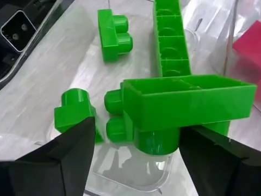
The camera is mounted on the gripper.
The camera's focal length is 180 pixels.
(1) How far left/right must the TCP travel to sit in line with the long green block @ (184, 108)? Report lengths in meters.
Solution: Right by 0.019 m.
(2) Robot, how far up or down in your own frame do you need to shift to line up with the long green block @ (184, 108)? Report lengths in meters.
Solution: Up by 0.023 m.
